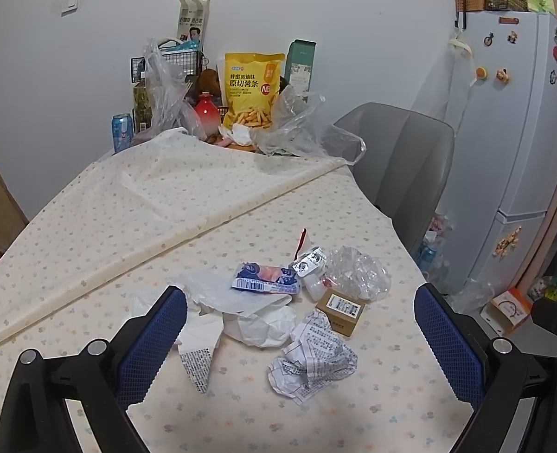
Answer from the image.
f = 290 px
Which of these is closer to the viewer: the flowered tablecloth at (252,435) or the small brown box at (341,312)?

The flowered tablecloth is closer to the camera.

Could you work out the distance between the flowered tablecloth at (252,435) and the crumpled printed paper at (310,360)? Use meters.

Best guess: 0.083 m.

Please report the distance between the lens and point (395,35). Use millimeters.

It's about 962 mm away.

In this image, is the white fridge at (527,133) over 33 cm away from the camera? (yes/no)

yes

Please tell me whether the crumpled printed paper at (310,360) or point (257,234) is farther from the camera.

Point (257,234) is the farther one.

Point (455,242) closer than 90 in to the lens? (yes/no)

yes

